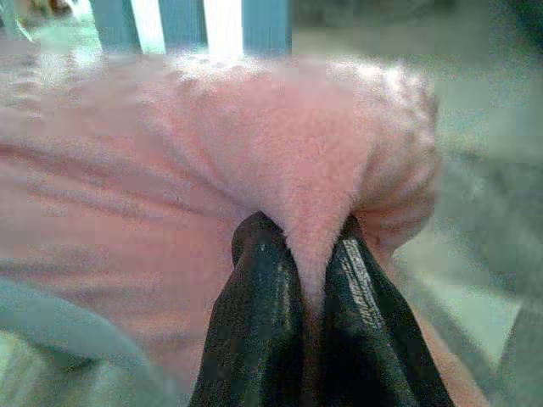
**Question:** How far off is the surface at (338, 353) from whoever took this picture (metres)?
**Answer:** 0.06 m

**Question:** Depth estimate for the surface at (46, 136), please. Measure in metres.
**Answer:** 0.12 m

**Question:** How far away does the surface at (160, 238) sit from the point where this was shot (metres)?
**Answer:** 0.11 m

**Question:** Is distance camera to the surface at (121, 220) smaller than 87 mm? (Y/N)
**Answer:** N

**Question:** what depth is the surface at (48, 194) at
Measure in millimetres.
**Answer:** 114 mm

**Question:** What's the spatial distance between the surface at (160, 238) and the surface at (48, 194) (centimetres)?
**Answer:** 4 cm

